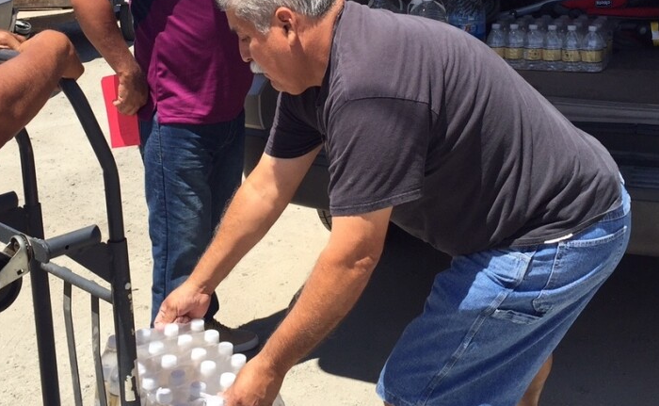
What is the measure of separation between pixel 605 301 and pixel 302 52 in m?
2.39

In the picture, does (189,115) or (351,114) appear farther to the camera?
(189,115)

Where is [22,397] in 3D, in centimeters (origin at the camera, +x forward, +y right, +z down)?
(362, -115, 72)

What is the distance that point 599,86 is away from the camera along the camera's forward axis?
4140 millimetres

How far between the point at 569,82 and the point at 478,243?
2035 mm

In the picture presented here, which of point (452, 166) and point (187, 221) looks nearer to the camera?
point (452, 166)

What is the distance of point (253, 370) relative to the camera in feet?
7.43

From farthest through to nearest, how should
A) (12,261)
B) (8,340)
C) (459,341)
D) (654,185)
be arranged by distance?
(8,340) > (654,185) > (459,341) > (12,261)

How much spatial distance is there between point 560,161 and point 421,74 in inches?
18.8

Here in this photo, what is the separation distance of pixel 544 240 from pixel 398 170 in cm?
50

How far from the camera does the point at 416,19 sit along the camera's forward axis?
2.37m

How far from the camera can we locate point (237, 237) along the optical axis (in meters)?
2.75

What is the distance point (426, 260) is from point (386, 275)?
23cm

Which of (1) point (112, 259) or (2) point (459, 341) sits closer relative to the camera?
(1) point (112, 259)

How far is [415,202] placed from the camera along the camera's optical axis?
95.4 inches

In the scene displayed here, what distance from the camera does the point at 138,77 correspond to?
3394 millimetres

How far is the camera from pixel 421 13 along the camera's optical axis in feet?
15.5

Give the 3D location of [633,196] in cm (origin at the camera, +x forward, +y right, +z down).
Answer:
(325, 103, -2)

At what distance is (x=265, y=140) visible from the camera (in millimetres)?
3795

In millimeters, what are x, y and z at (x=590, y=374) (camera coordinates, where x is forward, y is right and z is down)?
(3610, 979, 642)

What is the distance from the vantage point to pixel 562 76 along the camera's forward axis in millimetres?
4391

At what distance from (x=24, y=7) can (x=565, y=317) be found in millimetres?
8361

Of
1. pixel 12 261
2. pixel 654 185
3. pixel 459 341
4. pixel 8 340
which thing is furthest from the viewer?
pixel 8 340
